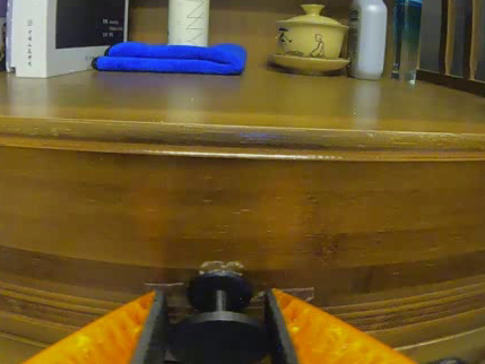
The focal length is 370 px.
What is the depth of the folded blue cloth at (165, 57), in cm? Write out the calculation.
Actual size ≈ 13.9 cm
Edges: (97, 57), (245, 59)
Size in pixels = sqrt((245 - 97)^2 + (59 - 57)^2) = 148 px
Depth = focal length * actual size / size in pixels = 370 * 13.9 / 148 = 34.8 cm
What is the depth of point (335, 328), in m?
0.102
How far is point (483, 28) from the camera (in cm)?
29.4
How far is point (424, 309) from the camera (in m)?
0.157
